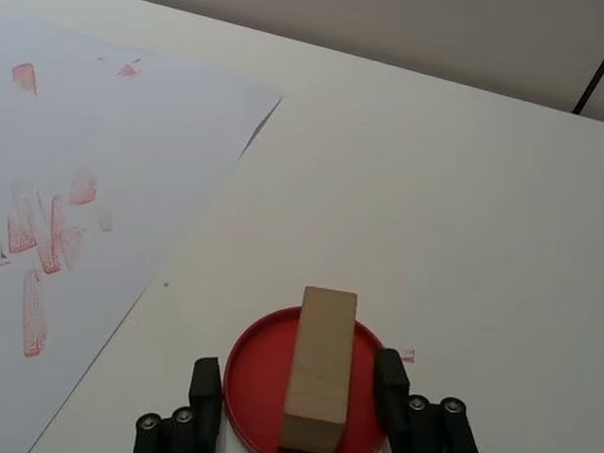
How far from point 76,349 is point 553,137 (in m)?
0.29

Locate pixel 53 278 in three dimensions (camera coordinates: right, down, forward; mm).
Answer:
(-110, 23, 216)

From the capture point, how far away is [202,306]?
8.57 inches

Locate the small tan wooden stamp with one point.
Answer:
[317,371]

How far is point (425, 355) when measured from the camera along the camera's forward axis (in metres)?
0.21

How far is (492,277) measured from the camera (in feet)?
0.81

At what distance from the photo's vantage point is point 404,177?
0.925 ft

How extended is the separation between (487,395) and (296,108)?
19.3 centimetres

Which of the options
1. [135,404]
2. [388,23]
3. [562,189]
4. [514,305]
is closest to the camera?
[135,404]

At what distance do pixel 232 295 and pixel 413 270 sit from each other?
88 millimetres

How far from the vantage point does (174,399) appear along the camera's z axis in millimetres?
189

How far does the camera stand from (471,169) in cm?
29.1

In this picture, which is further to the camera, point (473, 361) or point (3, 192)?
point (3, 192)

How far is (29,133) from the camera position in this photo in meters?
0.27

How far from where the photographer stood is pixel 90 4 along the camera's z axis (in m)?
0.36

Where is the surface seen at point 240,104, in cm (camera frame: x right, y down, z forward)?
(-3.8, -7.4, 30.6)

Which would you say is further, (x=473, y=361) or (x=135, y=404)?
(x=473, y=361)

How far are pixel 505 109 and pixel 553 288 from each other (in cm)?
13.5
